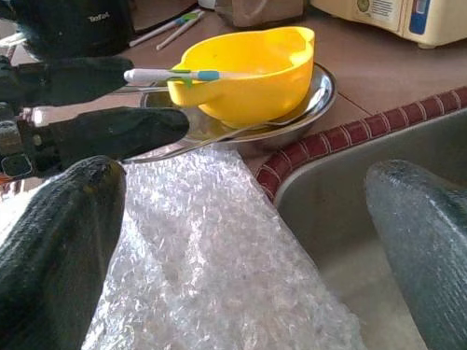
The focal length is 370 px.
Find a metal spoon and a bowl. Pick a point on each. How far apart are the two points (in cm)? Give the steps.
Metal spoon: pixel (318, 95), depth ~ 30.0 cm
Bowl: pixel (276, 55), depth ~ 34.7 cm
Gap in the image plane ~ 5.3 cm
Depth gap = 34.7 - 30.0 = 4.7 cm
Total distance = sqrt(gap in the image plane**2 + depth gap**2) = sqrt(5.3**2 + 4.7**2) = 7.1 cm
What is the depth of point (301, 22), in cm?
52.7
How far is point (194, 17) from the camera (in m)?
0.590
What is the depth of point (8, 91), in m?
0.181
